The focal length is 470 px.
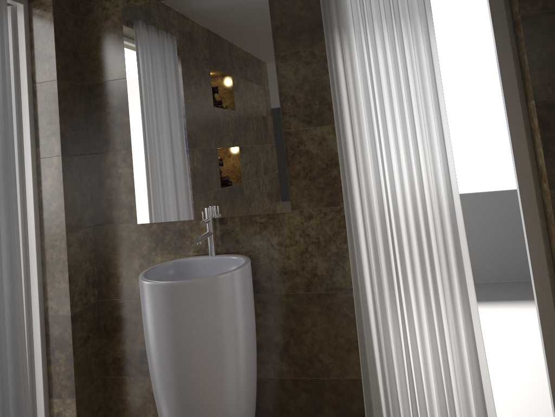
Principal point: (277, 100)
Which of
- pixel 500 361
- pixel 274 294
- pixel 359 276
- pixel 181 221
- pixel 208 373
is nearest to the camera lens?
pixel 208 373

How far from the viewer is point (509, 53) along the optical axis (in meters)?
2.02

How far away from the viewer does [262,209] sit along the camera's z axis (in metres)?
2.12

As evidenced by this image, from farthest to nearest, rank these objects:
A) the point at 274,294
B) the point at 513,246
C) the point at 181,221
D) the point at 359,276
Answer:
the point at 513,246 → the point at 181,221 → the point at 274,294 → the point at 359,276

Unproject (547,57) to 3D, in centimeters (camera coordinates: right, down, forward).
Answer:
(109, -17, 189)

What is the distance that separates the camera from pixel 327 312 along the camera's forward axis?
2.02 metres

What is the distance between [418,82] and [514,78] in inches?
16.6

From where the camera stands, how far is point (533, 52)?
191cm

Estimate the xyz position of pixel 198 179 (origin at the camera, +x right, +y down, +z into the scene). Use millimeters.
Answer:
(-374, 374, 2209)

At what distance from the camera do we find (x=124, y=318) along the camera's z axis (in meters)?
2.26

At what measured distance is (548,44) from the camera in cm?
190

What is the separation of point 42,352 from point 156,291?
31.5 inches

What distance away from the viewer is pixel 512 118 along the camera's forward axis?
200 cm

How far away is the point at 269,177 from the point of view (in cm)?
213

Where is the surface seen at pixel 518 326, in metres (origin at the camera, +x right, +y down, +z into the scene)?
(1.66, 1.55, 3.22)

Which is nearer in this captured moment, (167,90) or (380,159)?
(380,159)

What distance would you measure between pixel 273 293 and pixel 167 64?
1.18 meters

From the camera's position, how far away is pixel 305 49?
2142 millimetres

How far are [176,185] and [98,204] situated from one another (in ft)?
1.43

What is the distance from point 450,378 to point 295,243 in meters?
0.79

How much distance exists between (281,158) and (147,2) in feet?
3.41

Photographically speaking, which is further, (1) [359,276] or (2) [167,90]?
(2) [167,90]

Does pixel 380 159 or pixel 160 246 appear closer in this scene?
pixel 380 159
